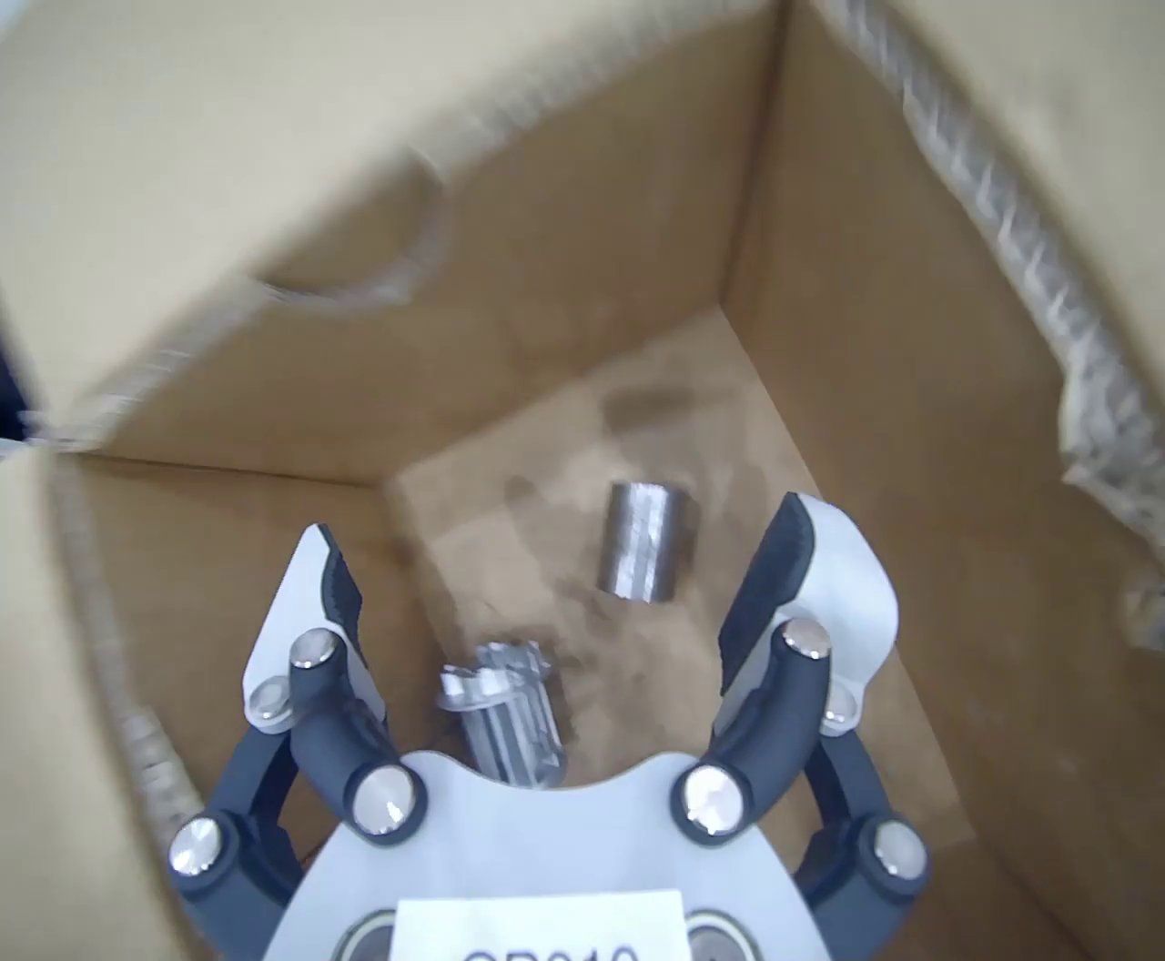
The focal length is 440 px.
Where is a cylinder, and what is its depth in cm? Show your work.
Position in the image: (644, 535)
Opposite edges: (636, 600), (653, 483)
Span in the image = √((653 - 636)² + (600 - 483)²) = 118 px
Real span ≈ 5.3 cm
Depth = focal length × real span / span in the image = 440 × 5.3 / 118 = 19.8 cm
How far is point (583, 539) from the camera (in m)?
0.249
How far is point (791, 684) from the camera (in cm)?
7.0
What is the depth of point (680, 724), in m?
0.237
